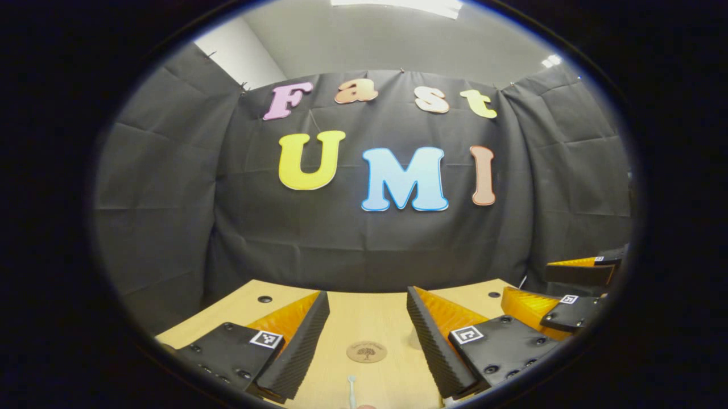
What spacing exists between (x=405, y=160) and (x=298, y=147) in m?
0.401

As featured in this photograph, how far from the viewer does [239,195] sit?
0.614m

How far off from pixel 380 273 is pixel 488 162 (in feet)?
2.172

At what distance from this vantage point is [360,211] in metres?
0.616

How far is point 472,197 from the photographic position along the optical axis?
0.602 metres

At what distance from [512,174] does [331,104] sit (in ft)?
2.802

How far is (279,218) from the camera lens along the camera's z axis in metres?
0.619

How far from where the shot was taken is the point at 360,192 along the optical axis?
61.5cm

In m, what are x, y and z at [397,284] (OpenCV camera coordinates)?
(0.122, 0.309, 0.619)

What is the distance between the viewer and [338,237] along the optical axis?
61.8 cm

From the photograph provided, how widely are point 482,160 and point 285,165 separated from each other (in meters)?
0.770

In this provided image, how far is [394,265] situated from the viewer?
61.9cm

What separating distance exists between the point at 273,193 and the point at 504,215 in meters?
0.945

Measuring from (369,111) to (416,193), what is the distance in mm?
408

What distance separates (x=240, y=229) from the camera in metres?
0.619

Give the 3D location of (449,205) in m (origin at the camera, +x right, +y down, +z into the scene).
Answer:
(0.308, -0.024, 0.612)

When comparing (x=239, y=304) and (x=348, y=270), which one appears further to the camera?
(x=348, y=270)

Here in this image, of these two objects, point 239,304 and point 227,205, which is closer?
point 239,304

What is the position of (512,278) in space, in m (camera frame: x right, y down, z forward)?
(0.732, 0.381, 0.618)

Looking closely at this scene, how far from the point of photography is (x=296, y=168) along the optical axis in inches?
24.17
